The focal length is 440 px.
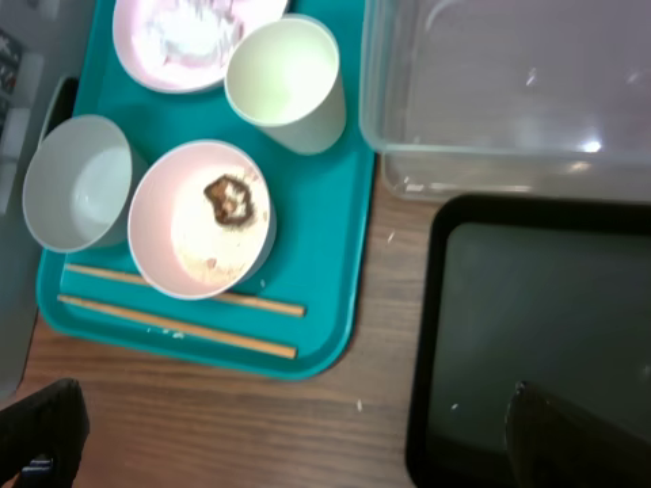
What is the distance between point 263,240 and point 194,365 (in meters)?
0.132

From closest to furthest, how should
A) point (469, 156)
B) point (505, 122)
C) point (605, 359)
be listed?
point (469, 156)
point (605, 359)
point (505, 122)

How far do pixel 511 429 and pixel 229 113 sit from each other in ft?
1.151

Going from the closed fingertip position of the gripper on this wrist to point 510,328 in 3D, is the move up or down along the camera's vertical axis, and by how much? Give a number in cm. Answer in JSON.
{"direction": "down", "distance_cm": 2.2}

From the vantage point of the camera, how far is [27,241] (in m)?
0.393

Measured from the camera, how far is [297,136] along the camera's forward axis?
0.300m

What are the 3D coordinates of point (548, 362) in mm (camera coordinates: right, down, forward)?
(141, 76, 289)

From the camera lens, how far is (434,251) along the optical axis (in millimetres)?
319

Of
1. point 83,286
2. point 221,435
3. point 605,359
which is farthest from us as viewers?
point 83,286

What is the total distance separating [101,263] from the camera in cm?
39.6

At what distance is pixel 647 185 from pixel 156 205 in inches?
12.66

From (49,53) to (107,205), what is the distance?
0.502 feet

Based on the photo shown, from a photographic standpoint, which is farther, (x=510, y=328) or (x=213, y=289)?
(x=213, y=289)

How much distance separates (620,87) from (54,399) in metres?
0.360

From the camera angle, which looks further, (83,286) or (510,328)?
(83,286)

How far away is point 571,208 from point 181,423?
13.08 inches

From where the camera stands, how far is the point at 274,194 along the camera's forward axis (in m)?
0.361

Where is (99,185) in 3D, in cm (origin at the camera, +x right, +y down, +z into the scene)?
(-21.7, -5.7, 40.7)

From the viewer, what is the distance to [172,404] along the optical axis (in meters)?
0.359

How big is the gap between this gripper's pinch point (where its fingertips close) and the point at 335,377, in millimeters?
241

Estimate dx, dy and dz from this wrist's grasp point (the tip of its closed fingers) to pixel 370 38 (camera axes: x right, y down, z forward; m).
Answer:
(0.032, -0.150, 0.155)

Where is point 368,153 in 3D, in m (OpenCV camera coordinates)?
(0.031, -0.068, 0.333)

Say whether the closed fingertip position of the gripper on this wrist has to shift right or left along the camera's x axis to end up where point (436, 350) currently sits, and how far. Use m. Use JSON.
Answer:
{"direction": "right", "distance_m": 0.083}

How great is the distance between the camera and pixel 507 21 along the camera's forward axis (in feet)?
1.088

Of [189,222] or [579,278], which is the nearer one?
[579,278]

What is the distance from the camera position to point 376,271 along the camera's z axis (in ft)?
1.087

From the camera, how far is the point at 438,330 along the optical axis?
311 millimetres
